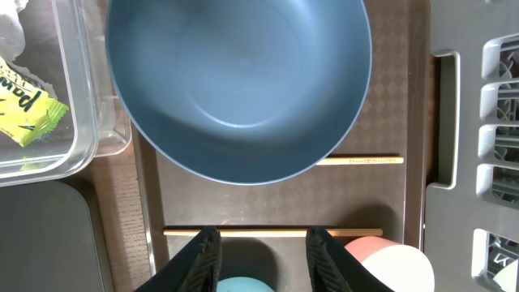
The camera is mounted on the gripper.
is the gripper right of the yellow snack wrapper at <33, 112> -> yes
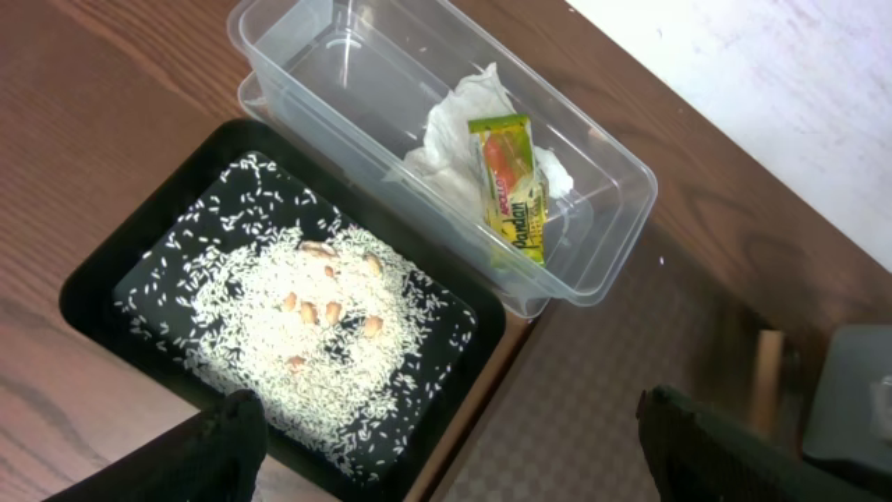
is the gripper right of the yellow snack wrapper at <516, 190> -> no
